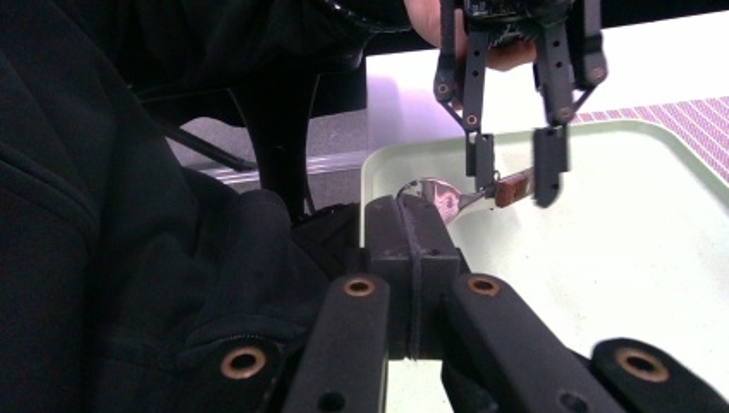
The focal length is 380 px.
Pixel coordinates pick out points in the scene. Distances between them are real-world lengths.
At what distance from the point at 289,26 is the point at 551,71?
0.240m

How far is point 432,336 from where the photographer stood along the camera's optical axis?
8.4cm

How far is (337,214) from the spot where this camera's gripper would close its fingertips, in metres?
0.329

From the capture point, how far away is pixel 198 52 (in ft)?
1.152

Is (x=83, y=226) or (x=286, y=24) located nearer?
(x=83, y=226)

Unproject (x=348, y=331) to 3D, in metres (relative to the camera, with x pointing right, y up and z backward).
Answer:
(-0.003, -0.021, -0.062)

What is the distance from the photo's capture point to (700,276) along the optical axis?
231 millimetres

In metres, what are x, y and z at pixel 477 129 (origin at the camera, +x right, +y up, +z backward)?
(0.059, 0.040, -0.196)

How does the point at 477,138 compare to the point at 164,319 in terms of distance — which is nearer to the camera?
the point at 477,138

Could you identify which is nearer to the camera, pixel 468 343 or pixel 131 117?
pixel 468 343

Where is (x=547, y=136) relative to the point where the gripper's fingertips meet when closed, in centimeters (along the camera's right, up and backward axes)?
(8.2, 4.1, -7.2)

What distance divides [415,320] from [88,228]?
0.657 ft

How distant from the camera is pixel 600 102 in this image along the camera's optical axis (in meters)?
0.375

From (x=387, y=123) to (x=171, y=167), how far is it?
0.714 ft

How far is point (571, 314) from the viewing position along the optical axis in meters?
0.228

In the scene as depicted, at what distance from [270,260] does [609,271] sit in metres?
0.230

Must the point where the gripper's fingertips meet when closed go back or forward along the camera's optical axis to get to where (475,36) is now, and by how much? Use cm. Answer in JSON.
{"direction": "forward", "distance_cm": 8.2}

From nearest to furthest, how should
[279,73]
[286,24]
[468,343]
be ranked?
[468,343]
[286,24]
[279,73]

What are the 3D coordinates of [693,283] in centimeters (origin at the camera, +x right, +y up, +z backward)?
(20.3, -4.8, -22.9)

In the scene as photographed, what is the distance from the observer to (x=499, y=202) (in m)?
0.194

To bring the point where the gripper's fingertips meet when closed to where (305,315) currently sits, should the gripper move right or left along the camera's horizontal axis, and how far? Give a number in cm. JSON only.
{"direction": "left", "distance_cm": 4.9}

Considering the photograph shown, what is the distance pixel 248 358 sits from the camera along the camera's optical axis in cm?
6.1

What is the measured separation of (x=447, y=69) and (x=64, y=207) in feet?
0.692

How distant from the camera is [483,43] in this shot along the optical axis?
0.637 ft

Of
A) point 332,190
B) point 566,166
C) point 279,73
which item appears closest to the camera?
point 566,166

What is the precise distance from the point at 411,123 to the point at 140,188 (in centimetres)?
26.1

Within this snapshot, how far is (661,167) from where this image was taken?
0.979 ft
